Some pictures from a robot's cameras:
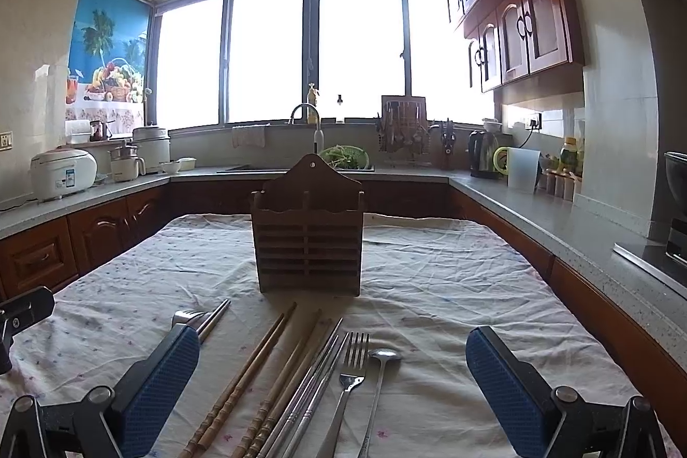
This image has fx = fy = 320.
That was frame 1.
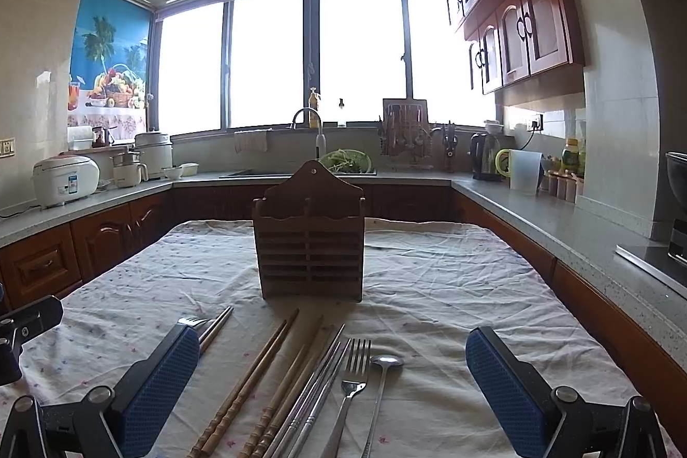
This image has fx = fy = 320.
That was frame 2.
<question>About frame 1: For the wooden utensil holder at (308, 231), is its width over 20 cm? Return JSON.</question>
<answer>{"result": false}</answer>
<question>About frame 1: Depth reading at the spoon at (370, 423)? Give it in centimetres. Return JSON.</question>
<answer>{"result_cm": 21.5}</answer>
